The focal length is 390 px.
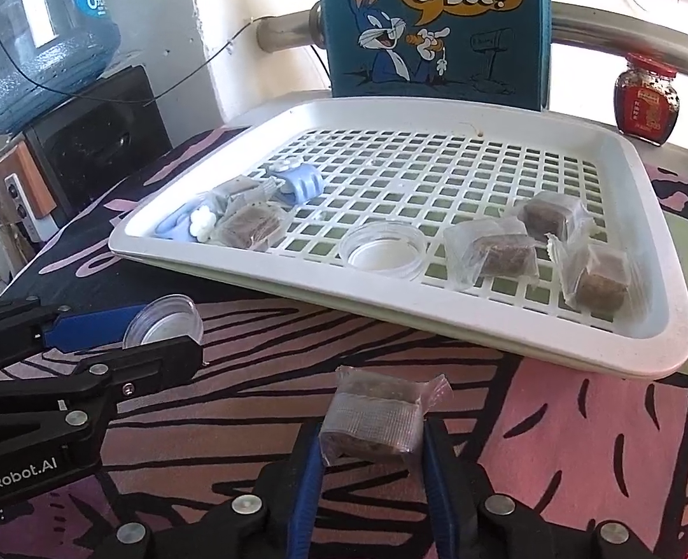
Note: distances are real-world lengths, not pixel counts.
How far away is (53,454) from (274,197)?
0.202m

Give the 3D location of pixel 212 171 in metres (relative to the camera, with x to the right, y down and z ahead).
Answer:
(-0.103, -0.087, 0.290)

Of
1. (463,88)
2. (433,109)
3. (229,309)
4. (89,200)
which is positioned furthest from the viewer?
(89,200)

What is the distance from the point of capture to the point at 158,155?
532mm

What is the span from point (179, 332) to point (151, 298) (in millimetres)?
63

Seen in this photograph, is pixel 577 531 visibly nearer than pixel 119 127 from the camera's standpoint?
Yes

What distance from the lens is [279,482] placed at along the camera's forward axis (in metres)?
0.082

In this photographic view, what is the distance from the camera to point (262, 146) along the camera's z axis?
333 mm

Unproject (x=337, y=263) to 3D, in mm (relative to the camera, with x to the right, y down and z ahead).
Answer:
(-3, -8, 194)

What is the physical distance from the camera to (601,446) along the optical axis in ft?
0.363

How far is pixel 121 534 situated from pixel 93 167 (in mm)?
516

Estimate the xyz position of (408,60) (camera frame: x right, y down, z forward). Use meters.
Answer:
(0.070, -0.259, 0.403)

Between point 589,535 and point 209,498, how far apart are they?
4.90 inches

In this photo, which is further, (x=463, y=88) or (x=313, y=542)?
(x=463, y=88)

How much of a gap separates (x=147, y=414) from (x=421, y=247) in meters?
0.151

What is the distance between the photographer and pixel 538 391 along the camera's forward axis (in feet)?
0.443

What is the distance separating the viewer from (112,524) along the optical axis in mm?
113

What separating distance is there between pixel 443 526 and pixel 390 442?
0.035 metres

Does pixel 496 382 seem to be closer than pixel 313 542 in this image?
No

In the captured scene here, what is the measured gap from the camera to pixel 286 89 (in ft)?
2.078

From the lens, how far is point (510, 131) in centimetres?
29.1

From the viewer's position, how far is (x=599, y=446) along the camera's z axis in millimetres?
111

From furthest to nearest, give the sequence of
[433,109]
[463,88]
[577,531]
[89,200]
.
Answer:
[89,200] > [463,88] > [433,109] > [577,531]
